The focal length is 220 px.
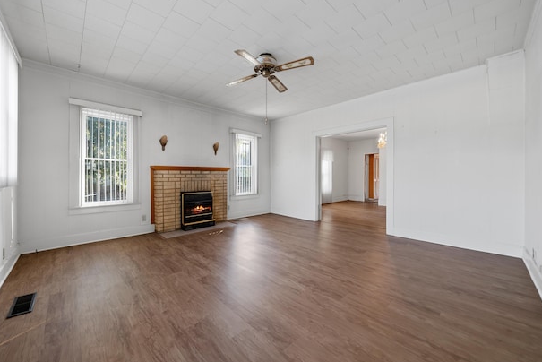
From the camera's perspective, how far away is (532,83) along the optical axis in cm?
277

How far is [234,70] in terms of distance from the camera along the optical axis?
3707 mm

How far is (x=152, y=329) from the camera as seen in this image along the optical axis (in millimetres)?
1754

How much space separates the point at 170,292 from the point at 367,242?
3.32 meters

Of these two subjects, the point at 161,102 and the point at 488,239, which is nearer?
the point at 488,239

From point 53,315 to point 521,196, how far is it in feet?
18.9

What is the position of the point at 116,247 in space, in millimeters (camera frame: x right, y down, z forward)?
(-2593, 1118, 3717)

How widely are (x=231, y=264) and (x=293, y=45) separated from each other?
3.06m

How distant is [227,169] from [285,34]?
12.1ft

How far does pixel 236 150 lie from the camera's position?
20.6 ft

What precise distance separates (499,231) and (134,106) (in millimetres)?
6725

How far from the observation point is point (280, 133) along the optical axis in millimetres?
6906

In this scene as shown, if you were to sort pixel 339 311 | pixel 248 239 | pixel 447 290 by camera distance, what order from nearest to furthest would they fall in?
pixel 339 311, pixel 447 290, pixel 248 239

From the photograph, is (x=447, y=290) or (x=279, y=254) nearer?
(x=447, y=290)

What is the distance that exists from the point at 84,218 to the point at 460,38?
6315mm

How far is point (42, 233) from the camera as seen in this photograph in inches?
139

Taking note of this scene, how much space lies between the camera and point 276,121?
7.05 m

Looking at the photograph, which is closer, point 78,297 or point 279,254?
point 78,297

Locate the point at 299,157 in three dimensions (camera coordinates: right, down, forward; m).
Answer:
(0.81, -0.68, 6.41)

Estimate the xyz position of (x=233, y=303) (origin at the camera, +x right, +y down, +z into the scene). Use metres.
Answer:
(-0.36, 1.16, 2.13)

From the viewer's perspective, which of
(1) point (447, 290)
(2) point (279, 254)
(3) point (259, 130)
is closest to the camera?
(1) point (447, 290)

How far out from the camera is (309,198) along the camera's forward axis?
6.15m

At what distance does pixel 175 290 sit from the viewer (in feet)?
7.69
